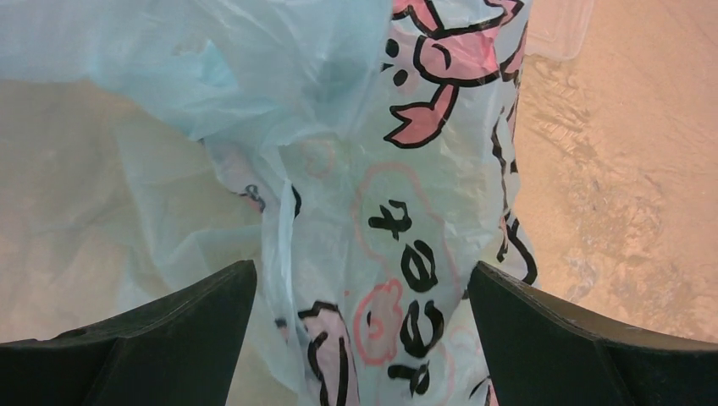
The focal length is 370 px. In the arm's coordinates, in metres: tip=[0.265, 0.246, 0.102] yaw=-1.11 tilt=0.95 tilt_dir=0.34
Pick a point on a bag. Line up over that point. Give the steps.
Bag: pixel (362, 123)
Where the gripper would land: (338, 265)
Error right in the image ≈ -0.003 m
Error up in the image ≈ 0.055 m
Image right, in the arm's axes = (cos(yaw), sin(yaw)) = (cos(-1.11), sin(-1.11)) = (0.445, -0.896)
Image up, in the arm's axes = (-sin(yaw), cos(yaw)) = (0.896, 0.445)
Move = error right × image right + error up × image up = -0.003 × (0.445, -0.896) + 0.055 × (0.896, 0.445) = (0.048, 0.027) m
Goal = tip + move = (0.265, 0.246) + (0.048, 0.027) = (0.313, 0.273) m
Distance to move = √(0.048² + 0.027²) = 0.055 m
Already lined up (within 0.02 m)? 0.055 ≥ 0.02, so no
